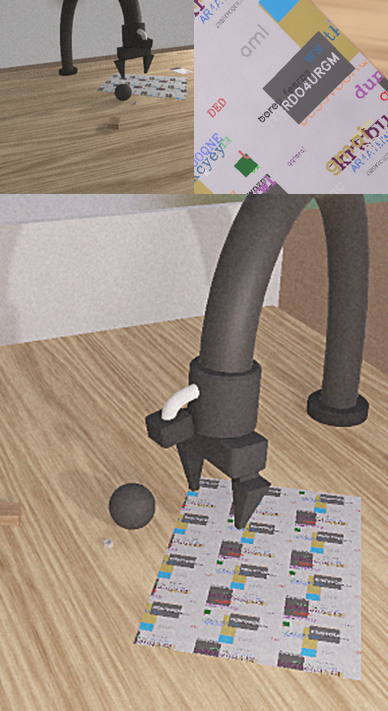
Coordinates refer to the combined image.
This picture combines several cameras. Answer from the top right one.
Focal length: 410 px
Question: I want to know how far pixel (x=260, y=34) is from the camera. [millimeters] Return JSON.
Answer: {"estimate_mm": 150}

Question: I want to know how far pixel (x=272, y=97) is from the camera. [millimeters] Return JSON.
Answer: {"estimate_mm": 152}

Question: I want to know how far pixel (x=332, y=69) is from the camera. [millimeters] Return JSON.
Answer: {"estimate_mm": 149}

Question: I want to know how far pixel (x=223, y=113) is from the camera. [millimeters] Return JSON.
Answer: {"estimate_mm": 155}

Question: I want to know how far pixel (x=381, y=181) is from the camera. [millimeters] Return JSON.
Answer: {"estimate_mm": 151}

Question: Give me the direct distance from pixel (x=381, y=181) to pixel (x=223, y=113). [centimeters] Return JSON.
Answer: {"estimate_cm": 6.5}

